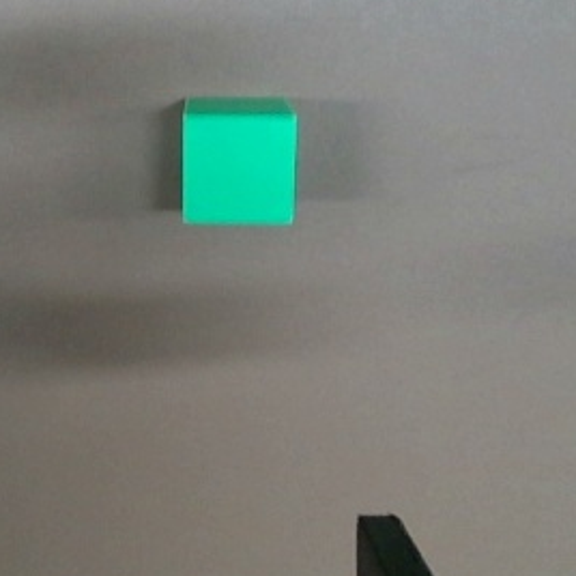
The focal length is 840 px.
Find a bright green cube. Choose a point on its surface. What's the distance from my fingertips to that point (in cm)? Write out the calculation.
Where the fingertips would meet: at (113, 532), depth ~ 16.4 cm
Bright green cube: at (237, 138), depth ~ 26.0 cm
Ahead = object depth - fingertip depth = 26.0 - 16.4 = 9.6 cm
Right of the fingertips ~ 3.2 cm
Down from the fingertips ~ -8.8 cm
Straight-line distance = sqrt(ahead**2 + right**2 + down**2) = sqrt(9.6**2 + 3.2**2 + (-8.8)**2) = 13.4 cm
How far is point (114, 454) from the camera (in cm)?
33.0
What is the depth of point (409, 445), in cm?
32.3
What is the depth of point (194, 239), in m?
0.301
